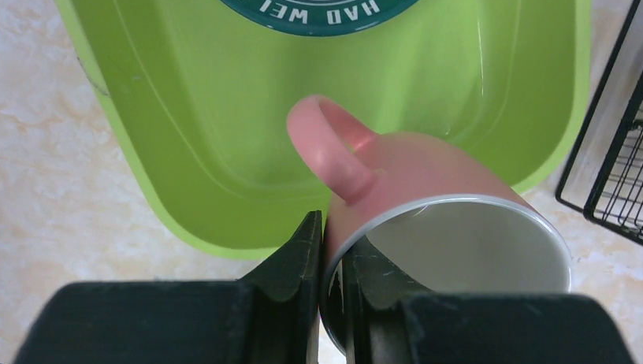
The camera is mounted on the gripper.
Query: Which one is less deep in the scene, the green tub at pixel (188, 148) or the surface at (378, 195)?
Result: The surface at (378, 195).
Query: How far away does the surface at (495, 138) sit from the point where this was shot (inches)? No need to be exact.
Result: Approximately 10 inches.
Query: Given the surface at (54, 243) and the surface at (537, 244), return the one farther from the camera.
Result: The surface at (54, 243).
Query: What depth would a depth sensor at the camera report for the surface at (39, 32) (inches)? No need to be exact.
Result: Approximately 11 inches.
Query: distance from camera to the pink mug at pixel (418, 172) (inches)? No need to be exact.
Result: Approximately 5 inches.
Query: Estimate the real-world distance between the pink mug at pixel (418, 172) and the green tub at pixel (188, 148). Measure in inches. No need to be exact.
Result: Approximately 8 inches.
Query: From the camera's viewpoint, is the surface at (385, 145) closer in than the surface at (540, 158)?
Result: Yes.
